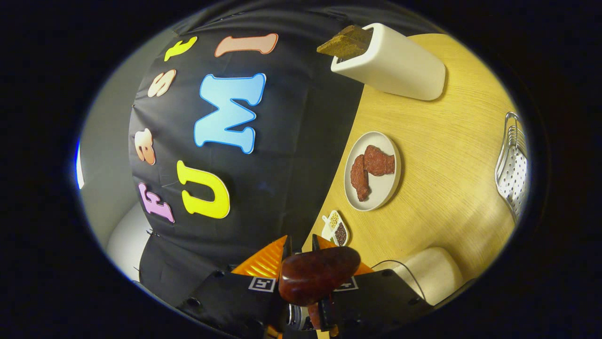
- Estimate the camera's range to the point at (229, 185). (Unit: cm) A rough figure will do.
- 61 centimetres
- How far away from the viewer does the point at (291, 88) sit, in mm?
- 482 millimetres
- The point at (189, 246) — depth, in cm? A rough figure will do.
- 70 centimetres
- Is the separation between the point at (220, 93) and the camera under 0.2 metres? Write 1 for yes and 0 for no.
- 0
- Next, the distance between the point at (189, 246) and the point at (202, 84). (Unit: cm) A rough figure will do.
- 112 centimetres
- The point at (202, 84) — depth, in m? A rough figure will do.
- 0.43 metres
